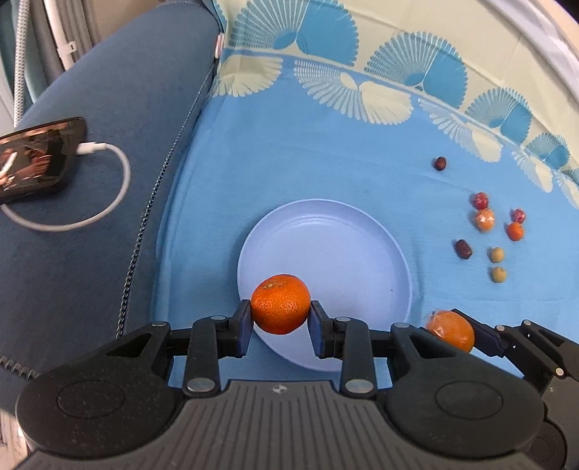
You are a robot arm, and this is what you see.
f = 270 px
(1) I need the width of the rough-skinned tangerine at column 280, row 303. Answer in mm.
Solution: approximately 31mm
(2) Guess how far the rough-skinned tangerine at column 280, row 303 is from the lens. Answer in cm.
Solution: approximately 13.1cm
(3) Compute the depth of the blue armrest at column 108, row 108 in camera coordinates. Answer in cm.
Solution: approximately 19.7cm
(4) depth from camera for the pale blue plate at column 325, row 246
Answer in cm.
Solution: approximately 31.4cm
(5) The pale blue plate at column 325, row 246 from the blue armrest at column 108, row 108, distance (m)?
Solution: approximately 0.283m
